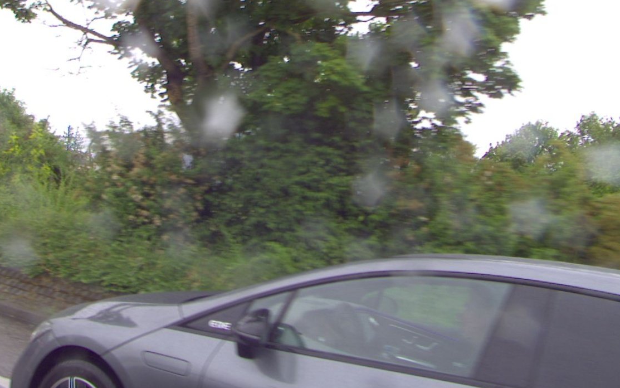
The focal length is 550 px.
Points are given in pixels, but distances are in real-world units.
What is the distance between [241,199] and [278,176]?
72cm

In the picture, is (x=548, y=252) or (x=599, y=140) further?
(x=599, y=140)

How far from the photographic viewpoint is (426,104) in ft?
29.7

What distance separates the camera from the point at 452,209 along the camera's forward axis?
6845mm

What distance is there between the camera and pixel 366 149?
25.6 ft

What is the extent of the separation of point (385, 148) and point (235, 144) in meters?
2.05

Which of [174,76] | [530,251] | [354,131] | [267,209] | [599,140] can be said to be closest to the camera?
[530,251]

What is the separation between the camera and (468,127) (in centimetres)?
827

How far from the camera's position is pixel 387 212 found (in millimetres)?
7127

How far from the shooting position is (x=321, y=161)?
7.16 m

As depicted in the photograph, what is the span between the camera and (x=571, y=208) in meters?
7.35

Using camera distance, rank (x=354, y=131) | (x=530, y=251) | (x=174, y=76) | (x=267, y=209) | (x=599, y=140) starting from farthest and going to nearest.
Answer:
(x=599, y=140) > (x=174, y=76) > (x=354, y=131) > (x=267, y=209) > (x=530, y=251)

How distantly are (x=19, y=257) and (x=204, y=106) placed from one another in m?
3.50

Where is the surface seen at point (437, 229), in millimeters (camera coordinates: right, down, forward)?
(1439, 398, 6624)

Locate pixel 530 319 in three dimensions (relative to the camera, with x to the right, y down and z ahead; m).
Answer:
(0.82, 0.46, 2.21)

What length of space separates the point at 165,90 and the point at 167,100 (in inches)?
9.8

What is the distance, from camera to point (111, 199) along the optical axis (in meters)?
7.39

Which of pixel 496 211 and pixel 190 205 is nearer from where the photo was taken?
pixel 496 211

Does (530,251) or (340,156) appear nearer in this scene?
(530,251)

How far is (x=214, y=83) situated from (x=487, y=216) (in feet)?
16.1

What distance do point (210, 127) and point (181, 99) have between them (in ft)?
5.28

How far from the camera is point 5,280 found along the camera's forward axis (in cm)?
701

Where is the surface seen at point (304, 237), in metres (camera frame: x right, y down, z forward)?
(-0.08, 0.51, 6.86)
